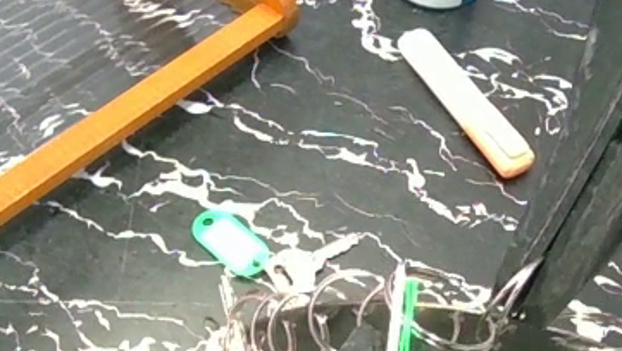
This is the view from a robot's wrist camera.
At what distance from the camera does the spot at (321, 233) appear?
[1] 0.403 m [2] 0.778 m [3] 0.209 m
1
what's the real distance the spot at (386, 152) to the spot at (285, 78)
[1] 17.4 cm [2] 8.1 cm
2
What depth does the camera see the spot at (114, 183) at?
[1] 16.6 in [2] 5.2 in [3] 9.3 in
1
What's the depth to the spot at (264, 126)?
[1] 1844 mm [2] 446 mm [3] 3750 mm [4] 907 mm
2
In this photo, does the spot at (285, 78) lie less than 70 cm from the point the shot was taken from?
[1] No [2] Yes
2
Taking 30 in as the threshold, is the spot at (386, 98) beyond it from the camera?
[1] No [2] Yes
1
